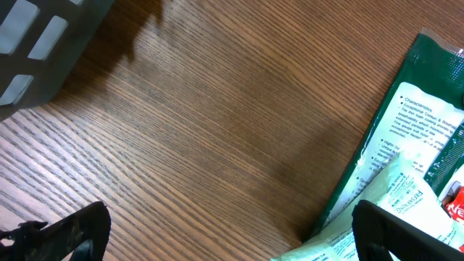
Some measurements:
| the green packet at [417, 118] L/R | Right. |
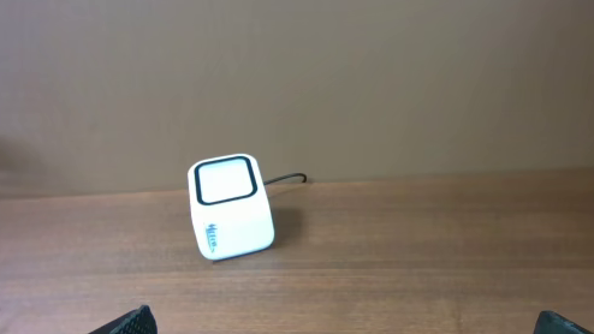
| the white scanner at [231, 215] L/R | Left. |
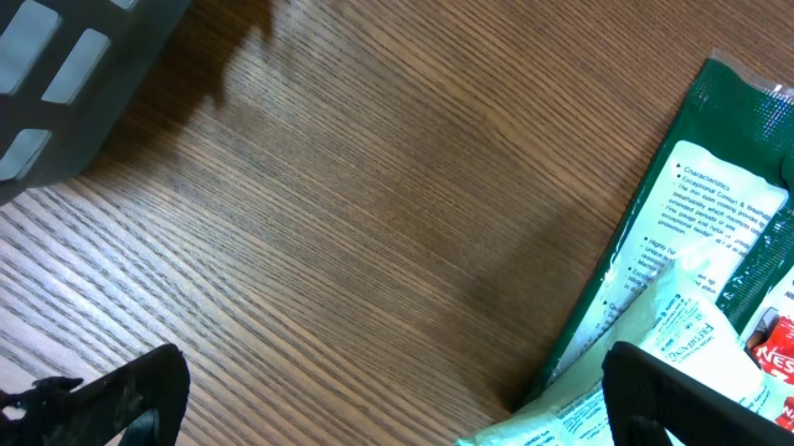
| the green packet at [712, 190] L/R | Right. |
